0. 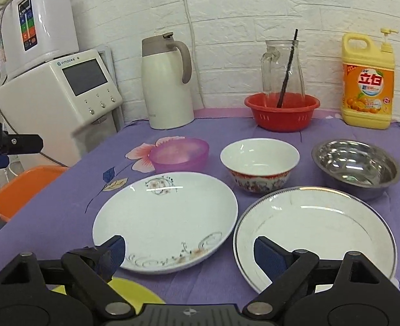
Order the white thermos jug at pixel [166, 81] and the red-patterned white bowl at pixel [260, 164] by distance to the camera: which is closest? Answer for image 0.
the red-patterned white bowl

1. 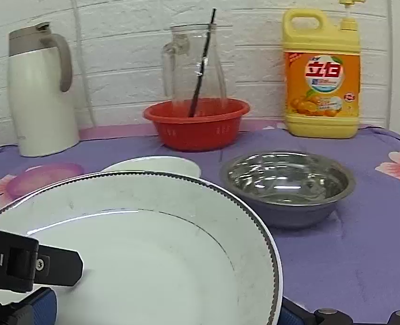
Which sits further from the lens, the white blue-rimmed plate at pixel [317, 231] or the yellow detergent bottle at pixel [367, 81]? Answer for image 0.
the yellow detergent bottle

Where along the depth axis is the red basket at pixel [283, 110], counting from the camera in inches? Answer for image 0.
around 19 in

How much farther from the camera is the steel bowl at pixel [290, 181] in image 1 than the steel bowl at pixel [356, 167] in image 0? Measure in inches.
3 in

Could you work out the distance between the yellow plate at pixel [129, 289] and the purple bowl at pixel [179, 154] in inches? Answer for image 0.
around 11 in

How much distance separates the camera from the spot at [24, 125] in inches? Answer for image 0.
around 27 in

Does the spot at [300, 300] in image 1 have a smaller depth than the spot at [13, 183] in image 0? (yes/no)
yes

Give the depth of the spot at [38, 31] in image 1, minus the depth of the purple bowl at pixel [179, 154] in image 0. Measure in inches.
6 in

